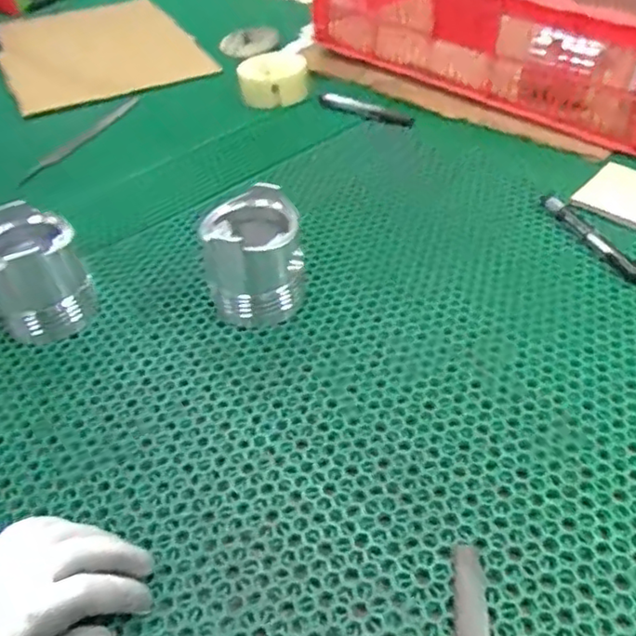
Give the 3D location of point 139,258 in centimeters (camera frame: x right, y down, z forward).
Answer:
(-17.8, -5.9, 61.9)

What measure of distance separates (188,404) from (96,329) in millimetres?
124

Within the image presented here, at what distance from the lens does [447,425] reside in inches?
18.39

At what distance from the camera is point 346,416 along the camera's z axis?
47.7 cm

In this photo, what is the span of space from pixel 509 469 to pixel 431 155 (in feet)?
1.37

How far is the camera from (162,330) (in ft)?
1.80

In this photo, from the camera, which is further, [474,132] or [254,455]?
[474,132]

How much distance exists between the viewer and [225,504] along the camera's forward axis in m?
0.43

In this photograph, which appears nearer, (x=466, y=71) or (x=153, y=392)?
(x=153, y=392)

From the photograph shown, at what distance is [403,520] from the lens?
0.41m

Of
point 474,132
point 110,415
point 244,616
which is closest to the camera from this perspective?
point 244,616

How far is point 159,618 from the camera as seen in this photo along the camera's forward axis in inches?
14.81

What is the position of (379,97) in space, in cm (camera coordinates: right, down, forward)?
(8.5, -30.6, 85.9)

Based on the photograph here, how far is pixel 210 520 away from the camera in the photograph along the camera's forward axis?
41.9 centimetres

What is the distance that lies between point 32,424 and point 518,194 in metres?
0.52

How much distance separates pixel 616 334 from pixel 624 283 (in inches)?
2.79

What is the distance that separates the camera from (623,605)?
1.208ft

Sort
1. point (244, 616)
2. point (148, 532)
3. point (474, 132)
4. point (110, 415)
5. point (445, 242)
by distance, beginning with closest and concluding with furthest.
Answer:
point (244, 616), point (148, 532), point (110, 415), point (445, 242), point (474, 132)

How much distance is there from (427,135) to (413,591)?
1.843 feet

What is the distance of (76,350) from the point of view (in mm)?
533

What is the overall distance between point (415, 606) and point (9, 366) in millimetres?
371

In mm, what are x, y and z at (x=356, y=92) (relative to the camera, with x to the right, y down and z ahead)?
(53, -311, 856)

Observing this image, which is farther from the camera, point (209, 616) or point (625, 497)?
point (625, 497)
